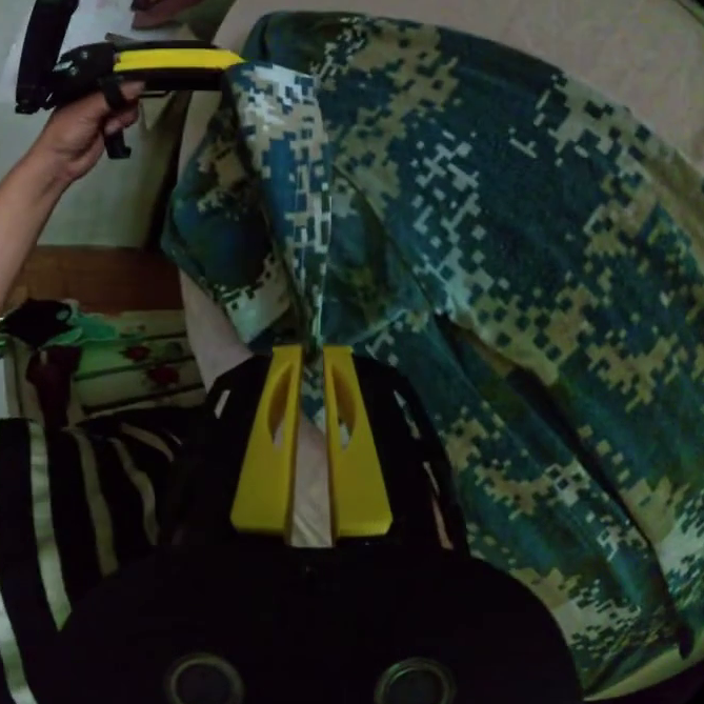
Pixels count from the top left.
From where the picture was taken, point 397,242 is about 18 cm away.
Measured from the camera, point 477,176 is 16 cm away.
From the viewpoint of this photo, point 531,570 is 17 cm away.
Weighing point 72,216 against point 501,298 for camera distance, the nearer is point 501,298.
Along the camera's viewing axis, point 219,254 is 26 cm out.
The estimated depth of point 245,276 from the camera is 25 cm.
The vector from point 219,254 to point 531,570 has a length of 39 cm.
